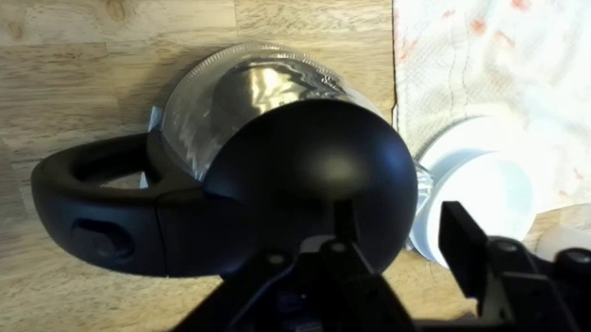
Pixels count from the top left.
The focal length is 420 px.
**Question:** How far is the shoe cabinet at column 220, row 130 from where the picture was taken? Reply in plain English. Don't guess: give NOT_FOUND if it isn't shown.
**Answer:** NOT_FOUND

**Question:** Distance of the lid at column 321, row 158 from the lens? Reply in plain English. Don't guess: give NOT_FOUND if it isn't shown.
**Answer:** Relative to the camera, the lid at column 321, row 158 sits at a depth of 184 mm.

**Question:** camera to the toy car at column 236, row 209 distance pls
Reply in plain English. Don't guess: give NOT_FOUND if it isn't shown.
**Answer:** NOT_FOUND

